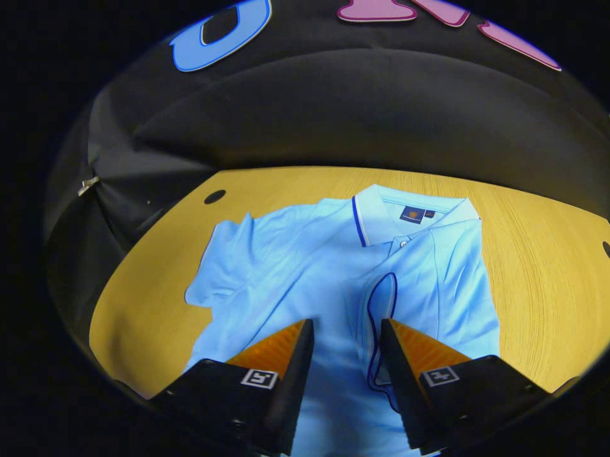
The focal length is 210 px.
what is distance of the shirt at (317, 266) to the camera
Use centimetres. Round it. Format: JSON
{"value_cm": 21}
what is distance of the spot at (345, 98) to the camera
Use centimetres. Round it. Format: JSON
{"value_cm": 24}
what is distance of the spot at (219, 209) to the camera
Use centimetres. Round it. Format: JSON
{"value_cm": 34}
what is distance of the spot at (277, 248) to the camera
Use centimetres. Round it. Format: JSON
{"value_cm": 24}
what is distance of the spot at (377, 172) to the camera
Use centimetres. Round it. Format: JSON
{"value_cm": 35}
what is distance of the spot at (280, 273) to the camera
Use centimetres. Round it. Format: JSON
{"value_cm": 21}
